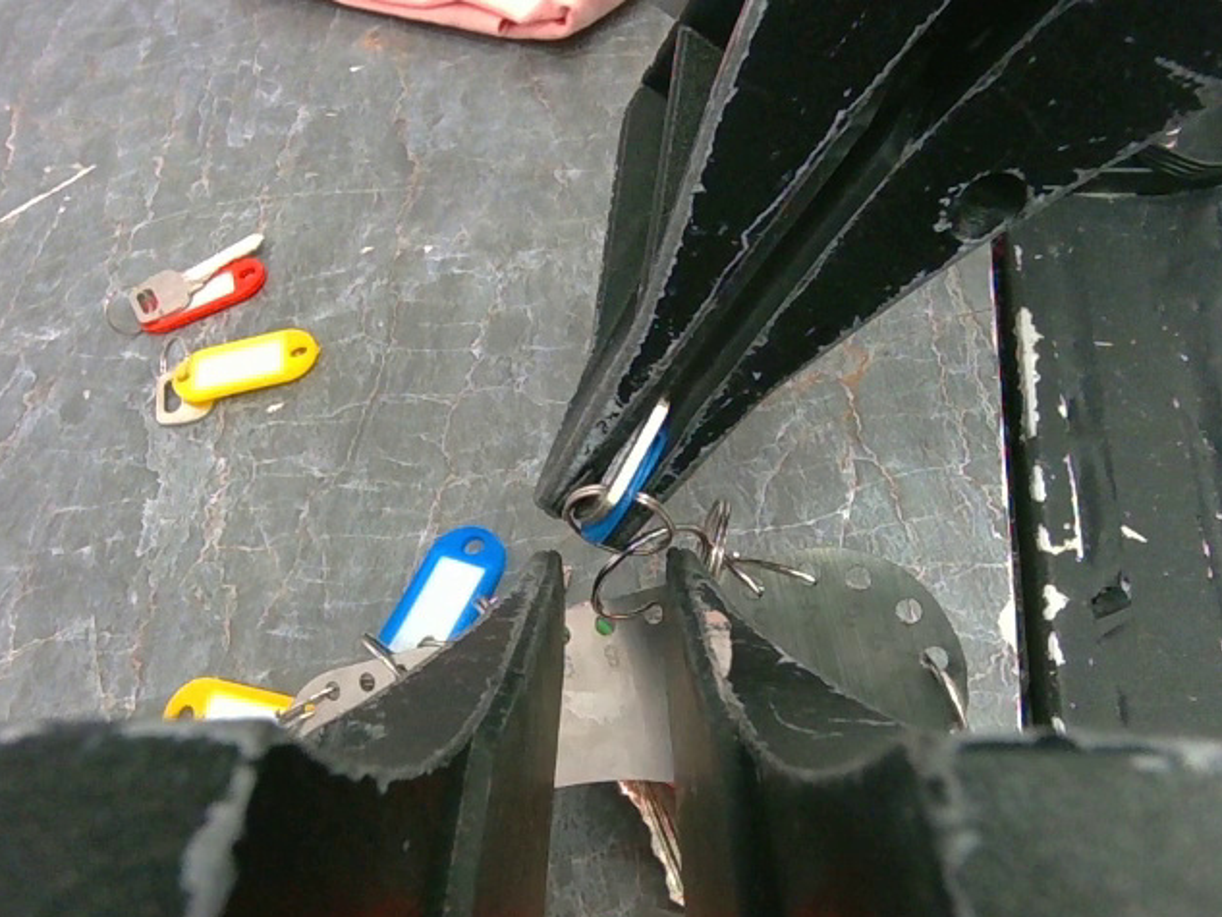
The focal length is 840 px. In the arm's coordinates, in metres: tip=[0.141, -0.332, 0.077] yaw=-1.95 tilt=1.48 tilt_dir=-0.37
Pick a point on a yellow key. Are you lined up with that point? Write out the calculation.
Yellow key: pixel (234, 367)
Going straight down, the gripper lands at: (614, 570)
Offset right in the picture: about -0.137 m
Offset up in the picture: about 0.115 m
Picture right, in the arm's axes = (cos(yaw), sin(yaw)) = (cos(-1.95), sin(-1.95)) = (-0.370, -0.929)
Picture up, in the arm's axes = (-sin(yaw), cos(yaw)) = (0.929, -0.370)
Move = offset right * picture right + offset up * picture up = -0.137 * (-0.370, -0.929) + 0.115 * (0.929, -0.370) = (0.158, 0.085) m
Goal = tip + move = (0.141, -0.332) + (0.158, 0.085) = (0.299, -0.247) m
Length of the move = sqrt(0.158^2 + 0.085^2) = 0.179 m
Lined up (within 0.02 m)? 0.179 >= 0.02, so no
